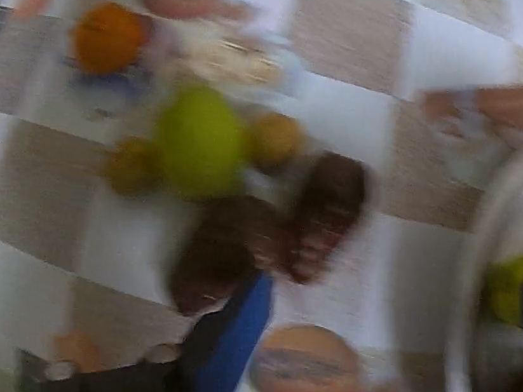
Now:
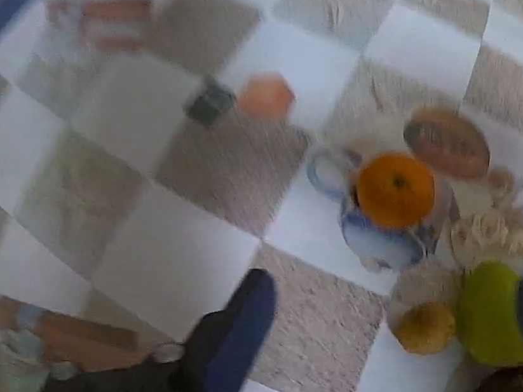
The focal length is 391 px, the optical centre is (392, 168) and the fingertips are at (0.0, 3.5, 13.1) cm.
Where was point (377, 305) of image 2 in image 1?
[98, 154]
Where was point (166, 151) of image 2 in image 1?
out of view
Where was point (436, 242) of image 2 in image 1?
[156, 83]
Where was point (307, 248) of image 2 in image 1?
[43, 113]
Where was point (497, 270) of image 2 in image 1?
[199, 94]
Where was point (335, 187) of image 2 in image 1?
[70, 56]
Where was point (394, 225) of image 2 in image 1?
[101, 72]
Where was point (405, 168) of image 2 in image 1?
[108, 14]
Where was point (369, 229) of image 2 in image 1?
[95, 84]
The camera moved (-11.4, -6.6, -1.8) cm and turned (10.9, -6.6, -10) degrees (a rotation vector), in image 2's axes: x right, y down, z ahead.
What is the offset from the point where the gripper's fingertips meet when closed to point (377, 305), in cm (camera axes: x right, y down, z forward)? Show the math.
In image 1: (98, 154)
Lens distortion: too large to triangulate
Estimated depth ~ 18.0 cm
Right of the camera ~ -0.7 cm
Down from the camera ~ 6.6 cm
From the fingertips = (right, down, depth) - fingertips = (-0.7, 6.6, 18.0) - (0.0, 3.5, 13.1) = (-0.7, 3.1, 4.9) cm
Between the fingers? no
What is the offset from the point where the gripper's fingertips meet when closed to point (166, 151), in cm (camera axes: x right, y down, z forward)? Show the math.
In image 1: out of view, so can't triangulate
Estimated depth ~ 17.8 cm
Right of the camera ~ -11.7 cm
Down from the camera ~ -0.9 cm
From the fingertips = (right, down, depth) - fingertips = (-11.7, -0.9, 17.8) - (0.0, 3.5, 13.1) = (-11.7, -4.4, 4.7) cm
Between the fingers? no
